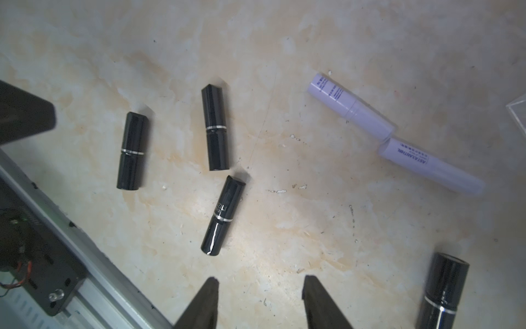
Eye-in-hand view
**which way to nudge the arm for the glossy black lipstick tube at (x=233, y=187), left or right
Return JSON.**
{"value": "left"}

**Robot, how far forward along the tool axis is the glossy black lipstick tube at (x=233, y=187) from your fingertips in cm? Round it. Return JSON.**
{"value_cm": 9}

